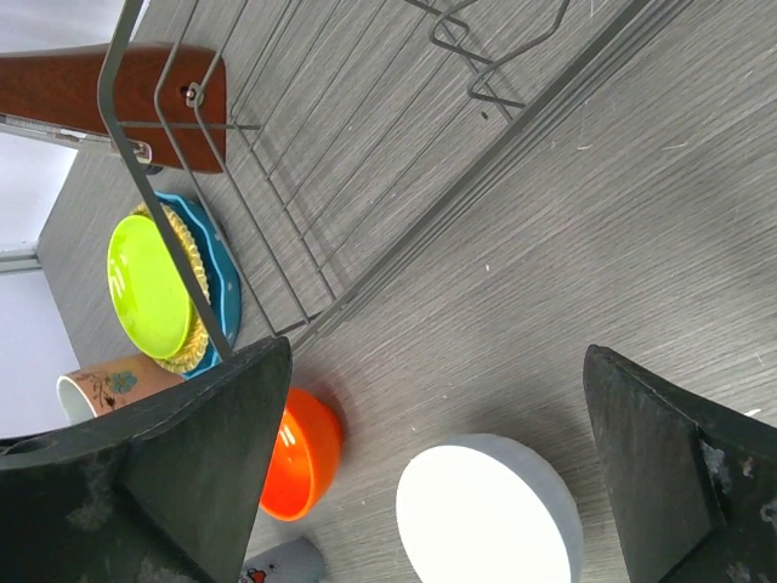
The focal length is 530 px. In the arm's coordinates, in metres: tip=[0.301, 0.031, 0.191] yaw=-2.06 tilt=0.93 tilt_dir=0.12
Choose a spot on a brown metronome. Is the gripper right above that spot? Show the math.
Brown metronome: at (23, 94)
Spot straight below the gripper: (633, 282)
Error right in the picture ≈ -0.383 m
Error up in the picture ≈ 0.117 m
Picture right, in the arm's axes = (cos(yaw), sin(yaw)) = (cos(-2.06), sin(-2.06)) = (-0.470, -0.883)
Picture up, in the arm's axes = (-sin(yaw), cos(yaw)) = (0.883, -0.470)
Move = error right × picture right + error up × picture up = -0.383 × (-0.470, -0.883) + 0.117 × (0.883, -0.470) = (0.283, 0.283) m
New position = tip + move = (0.301, 0.031) + (0.283, 0.283) = (0.584, 0.314) m
Distance to move = √(0.283² + 0.283²) = 0.400 m
Lined up (within 0.02 m)? 0.400 ≥ 0.02, so no
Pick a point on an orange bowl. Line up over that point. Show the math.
Orange bowl: at (310, 440)
Spot straight below the gripper: (633, 282)
Error right in the picture ≈ -0.218 m
Error up in the picture ≈ -0.136 m
Picture right, in the arm's axes = (cos(yaw), sin(yaw)) = (cos(-2.06), sin(-2.06)) = (-0.470, -0.883)
Picture up, in the arm's axes = (-sin(yaw), cos(yaw)) = (0.883, -0.470)
Move = error right × picture right + error up × picture up = -0.218 × (-0.470, -0.883) + (-0.136) × (0.883, -0.470) = (-0.018, 0.256) m
New position = tip + move = (0.301, 0.031) + (-0.018, 0.256) = (0.283, 0.287) m
Distance to move = √((-0.018)² + 0.256²) = 0.257 m
Already lined up (within 0.02 m)? 0.257 ≥ 0.02, so no
